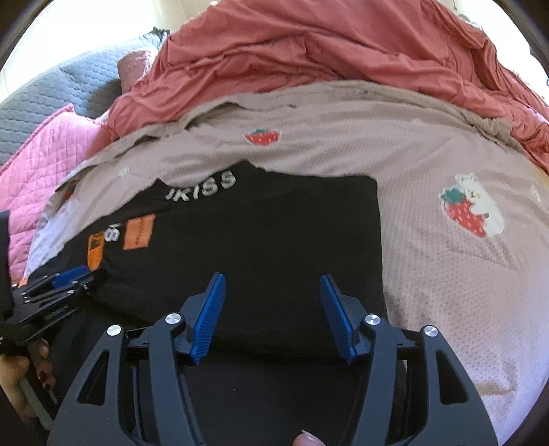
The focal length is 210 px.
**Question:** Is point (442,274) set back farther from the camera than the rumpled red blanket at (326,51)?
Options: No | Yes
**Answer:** No

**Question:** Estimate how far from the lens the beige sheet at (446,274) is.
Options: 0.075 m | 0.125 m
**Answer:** 0.125 m

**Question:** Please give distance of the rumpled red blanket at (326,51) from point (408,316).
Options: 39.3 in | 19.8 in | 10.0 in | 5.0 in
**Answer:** 19.8 in

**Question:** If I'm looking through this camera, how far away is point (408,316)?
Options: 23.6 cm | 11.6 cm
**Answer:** 11.6 cm

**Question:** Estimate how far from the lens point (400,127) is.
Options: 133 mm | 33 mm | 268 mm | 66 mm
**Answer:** 268 mm

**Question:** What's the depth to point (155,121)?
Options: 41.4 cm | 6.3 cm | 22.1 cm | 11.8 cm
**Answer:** 41.4 cm

